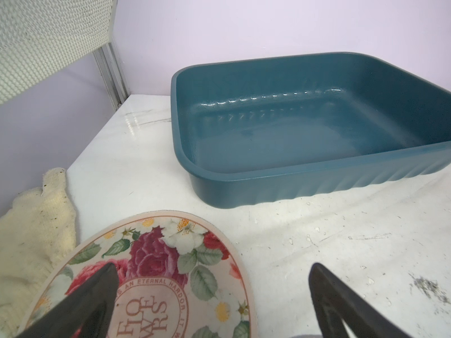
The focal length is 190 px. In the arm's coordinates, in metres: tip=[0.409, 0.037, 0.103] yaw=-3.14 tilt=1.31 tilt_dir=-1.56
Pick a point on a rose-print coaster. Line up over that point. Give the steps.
Rose-print coaster: at (172, 258)
Going straight down, the gripper lands at: (220, 316)
Offset right in the picture ≈ -0.045 m
Offset up in the picture ≈ 0.041 m
Picture right, in the arm's axes = (cos(yaw), sin(yaw)) = (cos(-3.14), sin(-3.14)) = (-1.000, -0.002)
Picture up, in the arm's axes = (-sin(yaw), cos(yaw)) = (0.002, -1.000)
Move = offset right × picture right + offset up × picture up = -0.045 × (-1.000, -0.002) + 0.041 × (0.002, -1.000) = (0.045, -0.041) m
Goal = tip + move = (0.409, 0.037) + (0.045, -0.041) = (0.454, -0.004) m
Distance to move = √(0.045² + (-0.041)²) = 0.061 m
Lined up before moving (within 0.02 m)? 0.061 ≥ 0.02, so no
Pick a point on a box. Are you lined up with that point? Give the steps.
Box: at (300, 175)
Going straight down, the gripper lands at: (220, 316)
Offset right in the picture ≈ 0.075 m
Offset up in the picture ≈ 0.085 m
Picture right, in the arm's axes = (cos(yaw), sin(yaw)) = (cos(-3.14), sin(-3.14)) = (-1.000, -0.002)
Picture up, in the arm's axes = (-sin(yaw), cos(yaw)) = (0.002, -1.000)
Move = offset right × picture right + offset up × picture up = 0.075 × (-1.000, -0.002) + 0.085 × (0.002, -1.000) = (-0.075, -0.085) m
Goal = tip + move = (0.409, 0.037) + (-0.075, -0.085) = (0.334, -0.048) m
Distance to move = √((-0.075)² + (-0.085)²) = 0.113 m
Lined up (within 0.02 m)? 0.113 ≥ 0.02, so no
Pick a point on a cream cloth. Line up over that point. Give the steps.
Cream cloth: at (8, 248)
Going straight down, the gripper lands at: (220, 316)
Offset right in the picture ≈ -0.203 m
Offset up in the picture ≈ 0.048 m
Picture right, in the arm's axes = (cos(yaw), sin(yaw)) = (cos(-3.14), sin(-3.14)) = (-1.000, -0.002)
Picture up, in the arm's axes = (-sin(yaw), cos(yaw)) = (0.002, -1.000)
Move = offset right × picture right + offset up × picture up = -0.203 × (-1.000, -0.002) + 0.048 × (0.002, -1.000) = (0.203, -0.048) m
Goal = tip + move = (0.409, 0.037) + (0.203, -0.048) = (0.612, -0.011) m
Distance to move = √(0.203² + (-0.048)²) = 0.209 m
Lined up before moving (within 0.02 m)? 0.209 ≥ 0.02, so no
